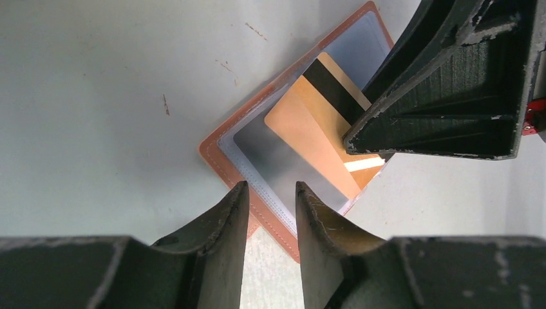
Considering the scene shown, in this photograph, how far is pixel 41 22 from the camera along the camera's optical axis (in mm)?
117

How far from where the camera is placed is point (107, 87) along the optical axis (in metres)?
0.129

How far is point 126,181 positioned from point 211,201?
4.5 centimetres

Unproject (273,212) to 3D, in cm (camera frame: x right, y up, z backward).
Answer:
(0.0, -3.6, -17.6)

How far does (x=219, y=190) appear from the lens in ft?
0.521

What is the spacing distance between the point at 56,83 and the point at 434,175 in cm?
27.7

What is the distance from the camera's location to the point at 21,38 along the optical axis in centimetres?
11.4

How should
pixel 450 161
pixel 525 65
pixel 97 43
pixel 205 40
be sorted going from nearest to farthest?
pixel 525 65, pixel 97 43, pixel 205 40, pixel 450 161

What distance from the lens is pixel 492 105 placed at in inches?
4.80

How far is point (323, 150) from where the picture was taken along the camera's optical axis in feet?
0.571

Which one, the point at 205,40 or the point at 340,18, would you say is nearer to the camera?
the point at 205,40

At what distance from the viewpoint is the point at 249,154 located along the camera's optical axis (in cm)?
16.5

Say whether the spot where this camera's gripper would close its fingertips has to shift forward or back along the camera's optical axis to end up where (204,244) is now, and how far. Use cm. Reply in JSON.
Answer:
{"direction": "back", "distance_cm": 8.0}

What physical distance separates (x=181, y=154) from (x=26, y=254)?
4.62 inches

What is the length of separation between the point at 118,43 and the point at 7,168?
7.2 cm

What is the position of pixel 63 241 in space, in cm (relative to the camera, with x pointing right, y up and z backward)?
(-2.6, -1.1, -3.4)

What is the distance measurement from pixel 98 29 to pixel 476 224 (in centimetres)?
36.1

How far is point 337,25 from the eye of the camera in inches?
7.31

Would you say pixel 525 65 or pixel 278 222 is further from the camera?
pixel 278 222

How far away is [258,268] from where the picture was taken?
17.4 cm

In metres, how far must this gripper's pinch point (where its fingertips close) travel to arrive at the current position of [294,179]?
0.035

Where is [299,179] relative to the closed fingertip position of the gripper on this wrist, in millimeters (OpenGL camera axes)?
(18, 2, -33)

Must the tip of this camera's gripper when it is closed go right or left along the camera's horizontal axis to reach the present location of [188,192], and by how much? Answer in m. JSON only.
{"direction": "left", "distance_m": 0.045}

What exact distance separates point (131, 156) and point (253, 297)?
0.113m

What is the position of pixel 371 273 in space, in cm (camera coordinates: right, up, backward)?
(1.5, -1.8, -4.1)

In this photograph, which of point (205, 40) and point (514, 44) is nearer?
point (514, 44)

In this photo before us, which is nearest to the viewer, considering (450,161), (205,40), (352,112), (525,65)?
(525,65)
